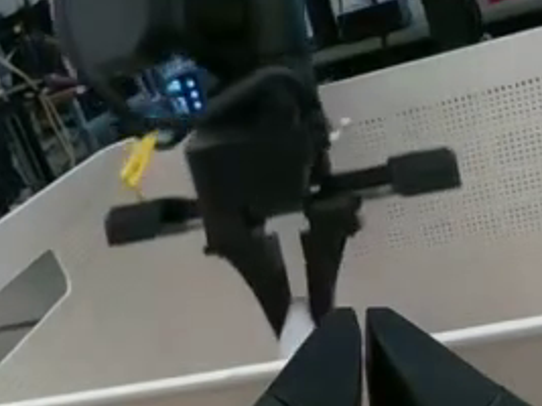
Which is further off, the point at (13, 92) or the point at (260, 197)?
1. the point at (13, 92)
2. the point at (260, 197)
1. the point at (13, 92)
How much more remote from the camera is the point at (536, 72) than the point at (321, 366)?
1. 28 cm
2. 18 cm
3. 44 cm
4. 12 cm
1. 28 cm
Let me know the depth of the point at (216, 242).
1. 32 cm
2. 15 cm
1. 32 cm
